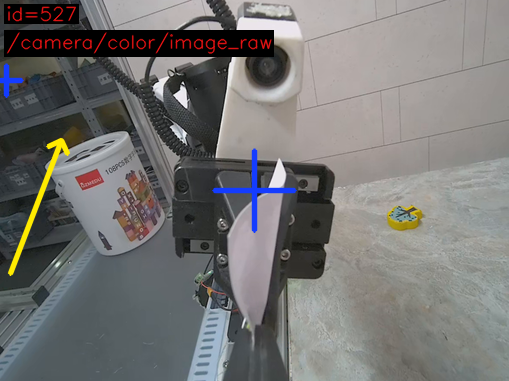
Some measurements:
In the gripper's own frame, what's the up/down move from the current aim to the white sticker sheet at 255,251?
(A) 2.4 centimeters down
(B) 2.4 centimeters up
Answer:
B
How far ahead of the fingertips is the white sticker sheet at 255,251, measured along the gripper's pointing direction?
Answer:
1.3 centimeters.
